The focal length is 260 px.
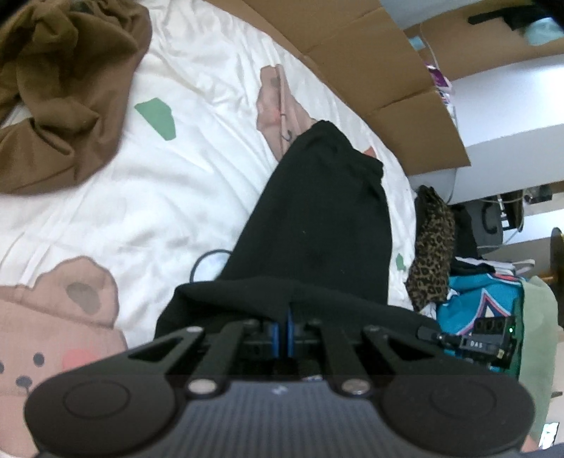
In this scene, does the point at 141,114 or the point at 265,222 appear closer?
the point at 141,114

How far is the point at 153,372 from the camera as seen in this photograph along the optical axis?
60mm

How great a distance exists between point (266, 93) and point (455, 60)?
28.83 inches

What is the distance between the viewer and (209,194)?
25.5cm

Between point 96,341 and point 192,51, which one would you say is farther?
point 192,51

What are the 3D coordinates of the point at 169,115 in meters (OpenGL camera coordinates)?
(-0.119, 0.137, -0.232)

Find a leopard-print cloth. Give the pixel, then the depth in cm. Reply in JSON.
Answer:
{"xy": [431, 253], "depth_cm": 55.5}

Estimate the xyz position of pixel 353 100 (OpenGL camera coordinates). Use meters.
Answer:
(0.172, 0.350, -0.544)

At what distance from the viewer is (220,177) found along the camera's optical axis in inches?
10.51

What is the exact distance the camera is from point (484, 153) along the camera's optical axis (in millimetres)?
517

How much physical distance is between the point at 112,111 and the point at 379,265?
44.6cm

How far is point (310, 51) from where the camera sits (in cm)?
46.5

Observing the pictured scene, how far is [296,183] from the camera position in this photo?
32.5 cm

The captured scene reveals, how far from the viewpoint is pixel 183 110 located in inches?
9.63

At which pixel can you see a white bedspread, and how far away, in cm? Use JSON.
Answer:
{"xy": [197, 169], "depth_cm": 24.9}

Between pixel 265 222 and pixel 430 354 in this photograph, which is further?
pixel 265 222

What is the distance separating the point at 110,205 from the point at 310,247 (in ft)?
0.775

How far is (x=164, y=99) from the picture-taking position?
0.229 m

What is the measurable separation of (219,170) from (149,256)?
0.391 feet

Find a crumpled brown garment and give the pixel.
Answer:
(67, 88)
